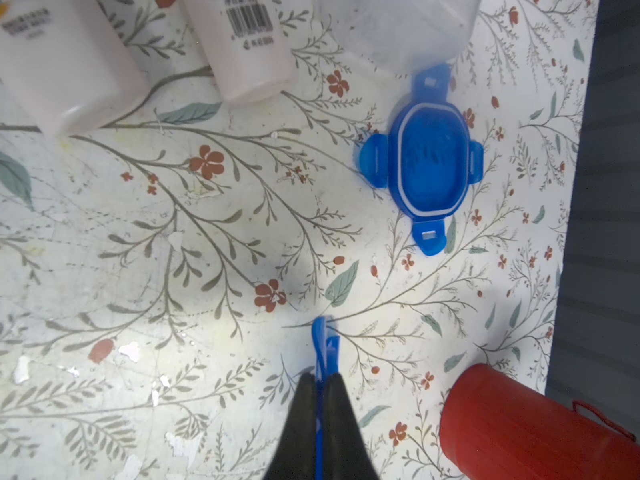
Camera-wise, the blue lid seen at x=323, y=340 or the point at x=108, y=201, which is closer? Answer: The point at x=108, y=201 is closer to the camera.
The point at x=113, y=68 vs the point at x=571, y=311, which is nearer the lens? Answer: The point at x=113, y=68 sits closer.
The point at x=320, y=337 or the point at x=555, y=249, which one's closer? Answer: The point at x=320, y=337 is nearer the lens.
How far off is the point at x=337, y=412 from whoever took this picture? Report lengths in mm. A rough figure will do. Answer: The depth is 72mm.
